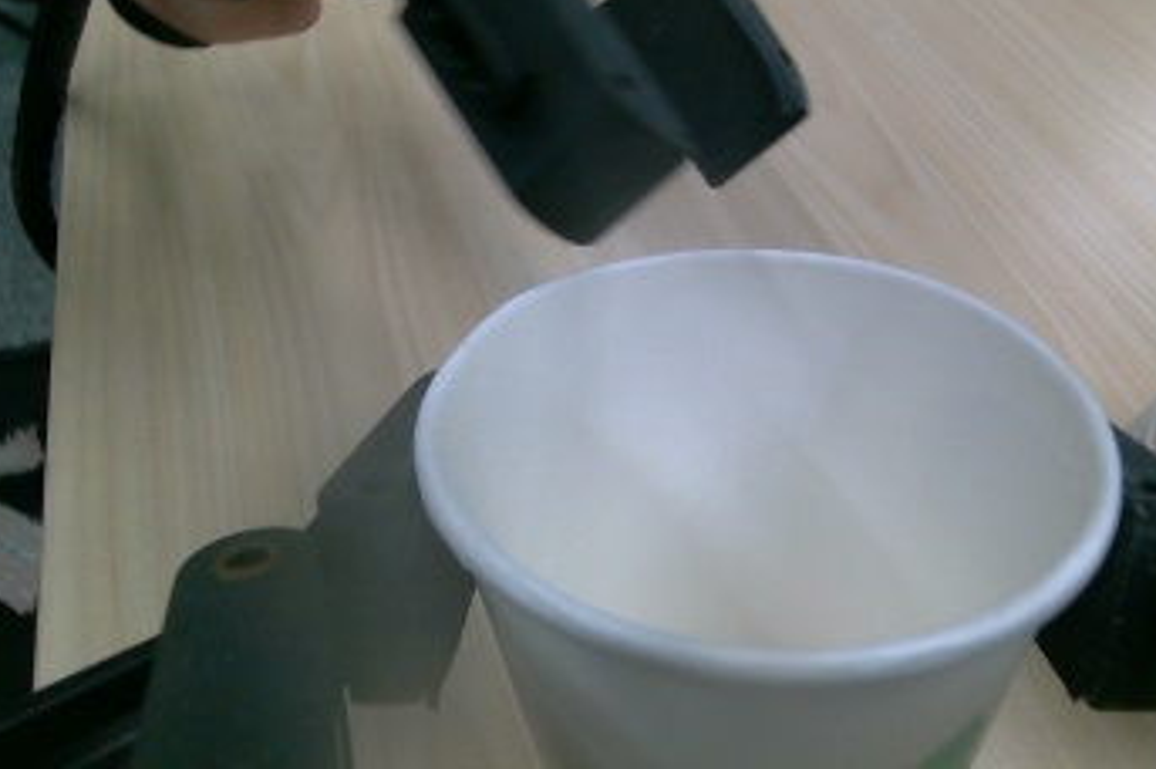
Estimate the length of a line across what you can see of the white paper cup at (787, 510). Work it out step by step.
Real size ≈ 6.1 cm
Edge pixels: (429, 510), (1117, 510)
Size in pixels = 1117 - 429 = 688 px
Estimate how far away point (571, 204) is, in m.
0.10
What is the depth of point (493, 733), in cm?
14.6
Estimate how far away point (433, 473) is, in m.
0.07
